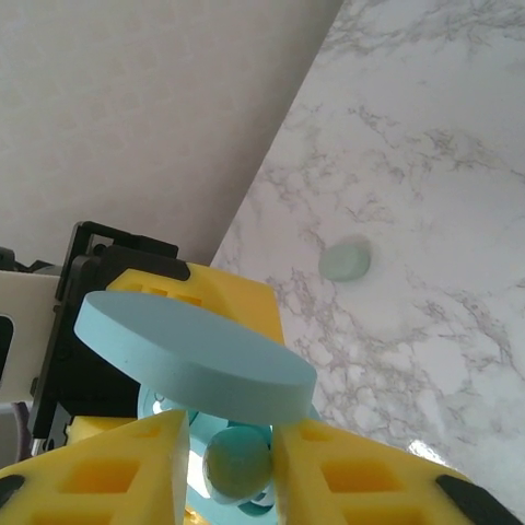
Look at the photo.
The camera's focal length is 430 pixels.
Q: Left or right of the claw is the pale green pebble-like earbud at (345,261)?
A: right
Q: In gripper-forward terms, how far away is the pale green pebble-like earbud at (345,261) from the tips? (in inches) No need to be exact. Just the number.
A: 15
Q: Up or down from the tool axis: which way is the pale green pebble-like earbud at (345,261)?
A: down
